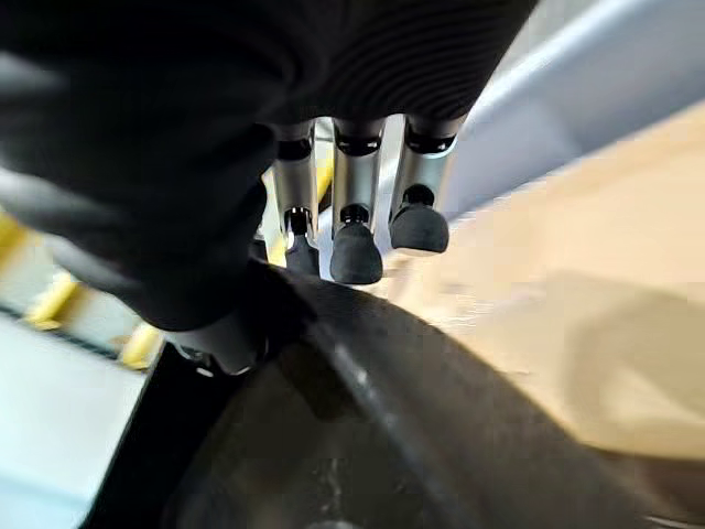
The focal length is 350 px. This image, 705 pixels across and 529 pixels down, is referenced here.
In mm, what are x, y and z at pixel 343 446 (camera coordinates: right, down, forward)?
(2, 48, 100)

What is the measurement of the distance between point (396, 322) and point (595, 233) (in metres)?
0.131

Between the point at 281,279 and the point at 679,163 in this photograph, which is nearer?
the point at 281,279

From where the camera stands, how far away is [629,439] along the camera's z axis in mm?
115

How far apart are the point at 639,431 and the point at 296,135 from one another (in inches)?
5.96

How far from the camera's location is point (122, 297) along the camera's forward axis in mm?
67

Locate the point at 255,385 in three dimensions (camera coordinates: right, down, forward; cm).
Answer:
(-2.7, 3.5, 11.6)

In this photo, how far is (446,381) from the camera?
6.9 centimetres

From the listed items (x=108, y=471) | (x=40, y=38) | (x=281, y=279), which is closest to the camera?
(x=40, y=38)

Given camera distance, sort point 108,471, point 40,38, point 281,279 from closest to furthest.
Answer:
point 40,38, point 281,279, point 108,471

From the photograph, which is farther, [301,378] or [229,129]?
[301,378]

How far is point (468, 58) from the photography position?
69 millimetres

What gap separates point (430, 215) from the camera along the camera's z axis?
134mm

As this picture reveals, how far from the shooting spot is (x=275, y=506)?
109 mm

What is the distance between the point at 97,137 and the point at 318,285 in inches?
2.08

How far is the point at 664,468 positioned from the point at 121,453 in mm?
171

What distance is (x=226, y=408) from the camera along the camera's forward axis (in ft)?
0.405

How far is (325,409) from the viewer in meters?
0.104

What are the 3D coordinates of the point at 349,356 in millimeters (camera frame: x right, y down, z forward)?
(3, 14, 63)

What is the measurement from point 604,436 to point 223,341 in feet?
0.435

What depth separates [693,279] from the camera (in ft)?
0.400

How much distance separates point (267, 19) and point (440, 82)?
0.147 ft

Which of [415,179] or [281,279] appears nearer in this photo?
[281,279]
